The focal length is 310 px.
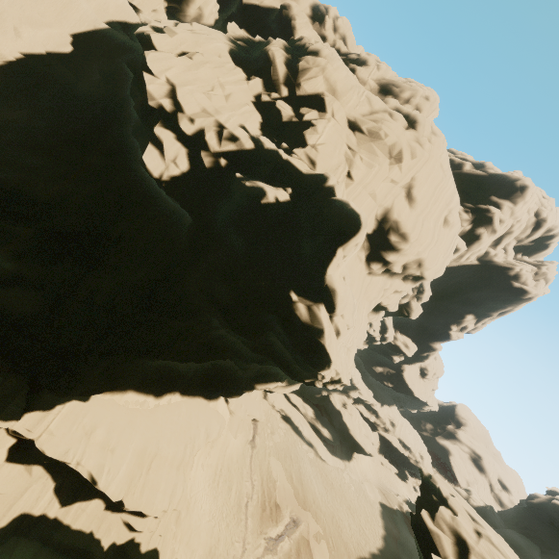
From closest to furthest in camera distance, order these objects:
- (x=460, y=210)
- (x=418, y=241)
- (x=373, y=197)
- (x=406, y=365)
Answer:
(x=373, y=197)
(x=418, y=241)
(x=460, y=210)
(x=406, y=365)

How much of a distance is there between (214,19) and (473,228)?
36.6m

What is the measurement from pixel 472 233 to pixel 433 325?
1962 centimetres

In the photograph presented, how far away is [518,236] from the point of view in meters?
43.6

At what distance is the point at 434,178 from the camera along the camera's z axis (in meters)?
23.1

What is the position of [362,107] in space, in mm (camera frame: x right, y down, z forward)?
(6069, -12590, 23007)

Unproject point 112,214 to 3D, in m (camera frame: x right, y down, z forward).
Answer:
(-8.14, -3.16, 14.98)

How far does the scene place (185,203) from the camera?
13154 mm

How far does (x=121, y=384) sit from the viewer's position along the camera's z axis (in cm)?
1797

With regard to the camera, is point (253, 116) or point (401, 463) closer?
point (253, 116)

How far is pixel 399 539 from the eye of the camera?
34610 millimetres

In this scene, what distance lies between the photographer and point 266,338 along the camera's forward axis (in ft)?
45.4

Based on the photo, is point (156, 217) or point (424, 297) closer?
point (156, 217)

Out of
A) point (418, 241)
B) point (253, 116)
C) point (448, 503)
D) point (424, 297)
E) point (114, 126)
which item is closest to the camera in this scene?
point (448, 503)

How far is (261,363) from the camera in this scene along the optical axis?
1687 cm

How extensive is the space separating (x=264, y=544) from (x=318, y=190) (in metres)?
29.2

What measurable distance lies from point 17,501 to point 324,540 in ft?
86.7

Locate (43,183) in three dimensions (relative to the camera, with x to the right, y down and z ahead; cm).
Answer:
(-1032, -419, 1350)

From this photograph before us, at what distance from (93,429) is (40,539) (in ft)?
17.3

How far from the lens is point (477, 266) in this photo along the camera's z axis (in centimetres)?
4418

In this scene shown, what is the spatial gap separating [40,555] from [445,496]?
19888 millimetres

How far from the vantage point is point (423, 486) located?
15.5 meters

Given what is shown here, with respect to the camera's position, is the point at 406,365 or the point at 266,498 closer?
the point at 266,498
